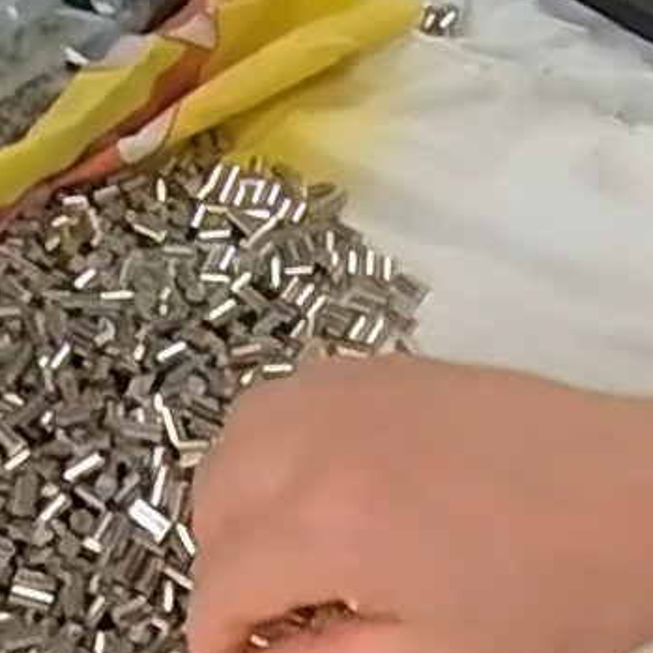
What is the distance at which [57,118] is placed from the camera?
0.41 m

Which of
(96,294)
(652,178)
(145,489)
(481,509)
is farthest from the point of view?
(652,178)

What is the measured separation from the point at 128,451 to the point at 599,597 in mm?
150

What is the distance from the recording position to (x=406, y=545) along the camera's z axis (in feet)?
0.84

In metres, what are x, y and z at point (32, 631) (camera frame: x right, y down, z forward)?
(-0.075, 0.078, 0.328)

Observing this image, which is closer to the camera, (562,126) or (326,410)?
(326,410)

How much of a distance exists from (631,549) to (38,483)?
0.17 meters

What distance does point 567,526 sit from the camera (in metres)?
0.26

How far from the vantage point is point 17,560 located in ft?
1.10

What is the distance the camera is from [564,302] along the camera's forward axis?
1.332 feet

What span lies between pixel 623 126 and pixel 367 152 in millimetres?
95

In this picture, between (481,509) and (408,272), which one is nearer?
(481,509)

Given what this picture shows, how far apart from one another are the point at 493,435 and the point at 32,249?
0.20 m

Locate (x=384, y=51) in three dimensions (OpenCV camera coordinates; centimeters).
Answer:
(2.3, -10.8, 49.1)

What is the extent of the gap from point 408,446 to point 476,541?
2.5cm

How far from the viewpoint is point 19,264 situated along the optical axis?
411 mm

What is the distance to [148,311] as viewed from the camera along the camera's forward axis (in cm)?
39.5

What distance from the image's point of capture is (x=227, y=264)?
1.381 feet

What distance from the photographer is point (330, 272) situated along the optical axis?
1.380 ft

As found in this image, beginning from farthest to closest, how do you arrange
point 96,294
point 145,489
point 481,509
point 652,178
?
1. point 652,178
2. point 96,294
3. point 145,489
4. point 481,509

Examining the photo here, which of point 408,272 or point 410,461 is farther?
point 408,272

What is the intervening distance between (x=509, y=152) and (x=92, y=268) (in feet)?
0.50

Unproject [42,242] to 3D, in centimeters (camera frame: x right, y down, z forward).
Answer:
(-9.4, -2.8, 42.1)
